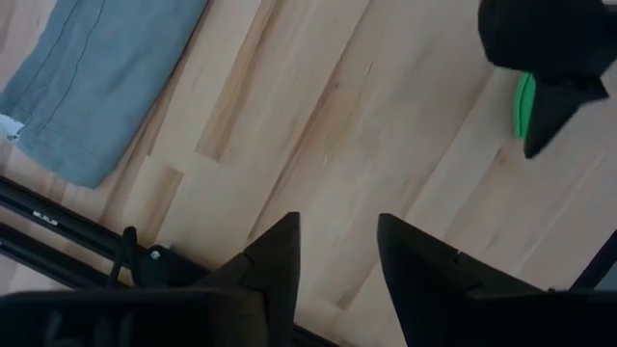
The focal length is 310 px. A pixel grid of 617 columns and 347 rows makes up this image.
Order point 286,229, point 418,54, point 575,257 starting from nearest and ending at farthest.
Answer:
point 286,229 → point 418,54 → point 575,257

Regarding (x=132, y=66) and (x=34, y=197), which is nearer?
(x=132, y=66)

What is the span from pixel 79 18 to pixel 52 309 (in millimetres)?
367

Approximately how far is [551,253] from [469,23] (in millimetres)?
257

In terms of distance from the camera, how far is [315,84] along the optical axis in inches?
12.31

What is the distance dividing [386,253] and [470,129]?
267 mm

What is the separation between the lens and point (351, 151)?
32.3 cm

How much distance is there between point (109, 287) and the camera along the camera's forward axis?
1.100 ft

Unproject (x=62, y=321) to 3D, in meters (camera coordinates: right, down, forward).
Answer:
(-0.028, 0.017, 0.035)

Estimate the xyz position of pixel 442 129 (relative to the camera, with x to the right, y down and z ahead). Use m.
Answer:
(0.133, -0.047, 0.315)

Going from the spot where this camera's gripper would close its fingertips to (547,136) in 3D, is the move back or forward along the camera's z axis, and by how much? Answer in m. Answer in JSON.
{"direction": "forward", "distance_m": 0.084}

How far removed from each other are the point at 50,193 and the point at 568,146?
552 mm

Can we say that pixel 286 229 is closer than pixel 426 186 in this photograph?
Yes

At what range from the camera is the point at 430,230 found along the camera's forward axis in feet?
1.095

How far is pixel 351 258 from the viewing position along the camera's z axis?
343 mm

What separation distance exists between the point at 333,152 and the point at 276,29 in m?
0.134

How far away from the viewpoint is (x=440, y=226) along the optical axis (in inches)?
13.10

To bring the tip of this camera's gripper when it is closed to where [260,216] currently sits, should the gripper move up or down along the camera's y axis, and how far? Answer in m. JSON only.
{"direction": "down", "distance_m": 0.024}

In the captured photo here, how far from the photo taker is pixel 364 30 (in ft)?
0.990

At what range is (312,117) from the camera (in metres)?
0.318

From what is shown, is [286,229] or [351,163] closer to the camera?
[286,229]

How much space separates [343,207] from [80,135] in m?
0.283

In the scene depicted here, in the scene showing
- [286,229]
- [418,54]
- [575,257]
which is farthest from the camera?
[575,257]

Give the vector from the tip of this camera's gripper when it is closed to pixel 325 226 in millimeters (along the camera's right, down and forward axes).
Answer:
(6, 36, 229)

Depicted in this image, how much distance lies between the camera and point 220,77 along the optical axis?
0.316 meters

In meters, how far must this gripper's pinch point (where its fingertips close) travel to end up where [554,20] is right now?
0.132

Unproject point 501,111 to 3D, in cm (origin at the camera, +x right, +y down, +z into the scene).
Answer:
(19.0, -6.5, 30.8)
